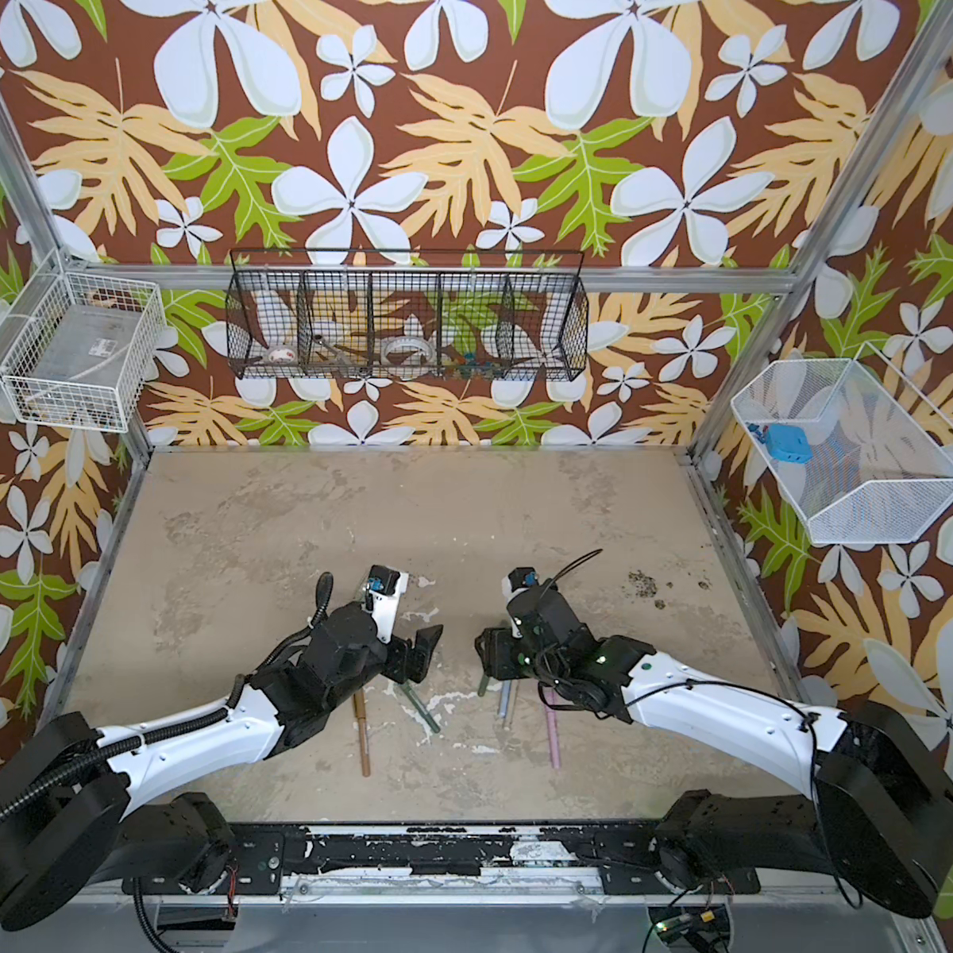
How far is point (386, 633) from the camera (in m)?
0.733
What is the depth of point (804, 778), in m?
0.460
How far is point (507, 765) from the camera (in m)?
0.839
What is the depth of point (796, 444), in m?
0.871
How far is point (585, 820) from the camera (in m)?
0.799
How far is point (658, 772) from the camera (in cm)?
83.0
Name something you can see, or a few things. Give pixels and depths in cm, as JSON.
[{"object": "blue object in basket", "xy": [786, 444], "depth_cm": 86.7}]
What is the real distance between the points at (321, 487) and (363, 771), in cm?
54.6
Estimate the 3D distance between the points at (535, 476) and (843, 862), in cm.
80.9
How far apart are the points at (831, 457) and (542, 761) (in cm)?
61.5
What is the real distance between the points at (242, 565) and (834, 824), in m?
0.871
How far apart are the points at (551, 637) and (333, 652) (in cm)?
25.0
